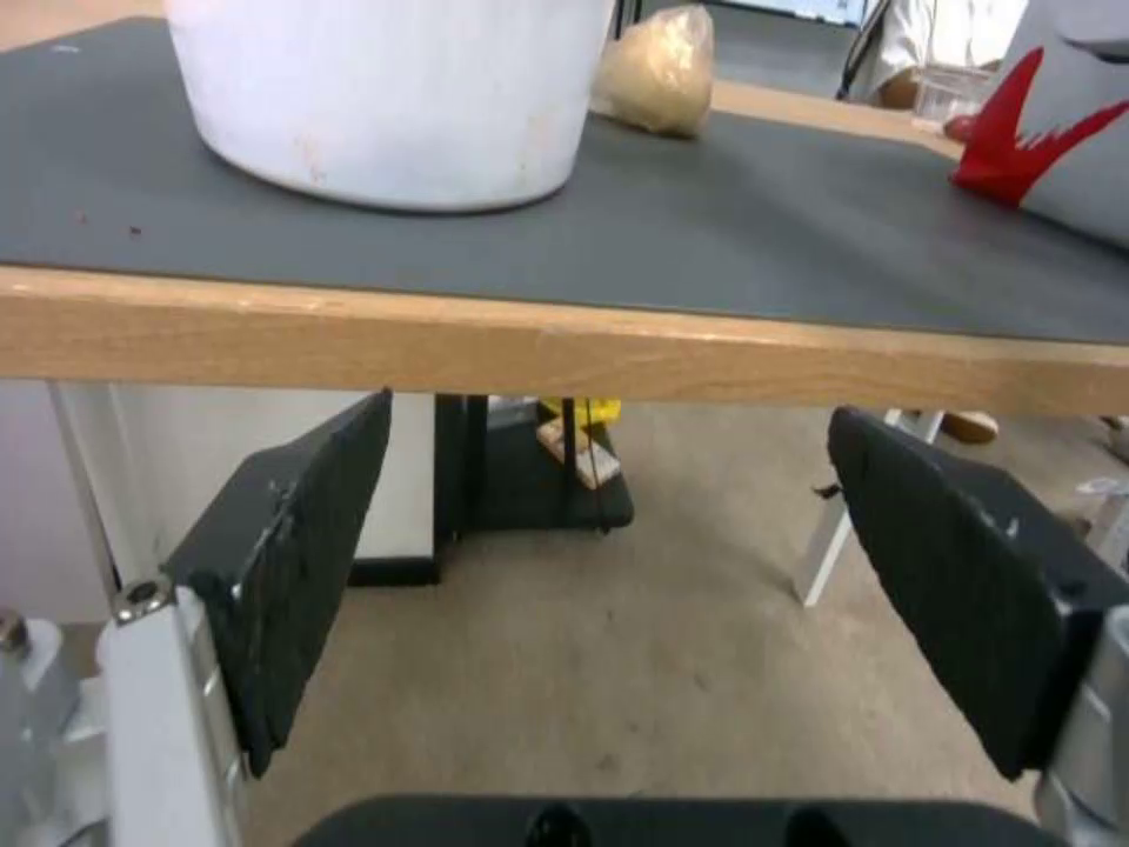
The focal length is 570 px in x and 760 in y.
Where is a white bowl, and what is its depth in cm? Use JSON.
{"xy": [388, 93], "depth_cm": 22.3}
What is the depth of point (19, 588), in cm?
90.6
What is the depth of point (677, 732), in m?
1.002
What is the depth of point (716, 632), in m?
1.163
